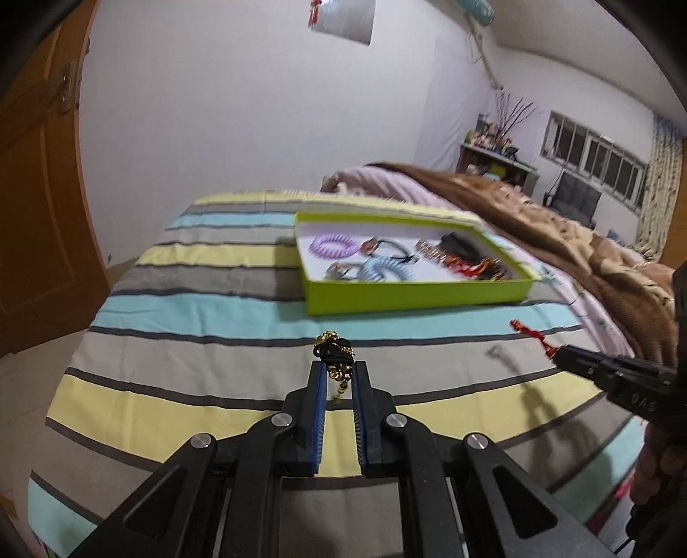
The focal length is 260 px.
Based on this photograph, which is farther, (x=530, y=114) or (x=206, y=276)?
(x=530, y=114)

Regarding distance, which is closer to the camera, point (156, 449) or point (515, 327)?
point (156, 449)

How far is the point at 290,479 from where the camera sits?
0.382 feet

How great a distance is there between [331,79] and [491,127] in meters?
1.905

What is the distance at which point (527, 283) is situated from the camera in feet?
0.859

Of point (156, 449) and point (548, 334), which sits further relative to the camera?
point (548, 334)

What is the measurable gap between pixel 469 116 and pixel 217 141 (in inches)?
88.76

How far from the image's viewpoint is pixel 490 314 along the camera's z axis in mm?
253

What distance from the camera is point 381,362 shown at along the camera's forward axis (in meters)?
0.190

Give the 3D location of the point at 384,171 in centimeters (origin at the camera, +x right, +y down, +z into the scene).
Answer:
(13.2, -38.2, 71.5)

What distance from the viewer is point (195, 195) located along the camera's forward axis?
3.426 feet

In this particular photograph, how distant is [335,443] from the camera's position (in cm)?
13.8

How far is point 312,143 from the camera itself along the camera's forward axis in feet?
4.102

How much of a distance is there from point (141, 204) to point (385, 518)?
1340 millimetres

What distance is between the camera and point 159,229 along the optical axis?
3.344ft

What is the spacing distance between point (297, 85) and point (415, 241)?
1207mm

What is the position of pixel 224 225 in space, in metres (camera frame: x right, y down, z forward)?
(-0.162, -0.103, 0.333)

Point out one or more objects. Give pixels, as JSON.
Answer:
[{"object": "black-and-gold hair tie", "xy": [334, 353]}]
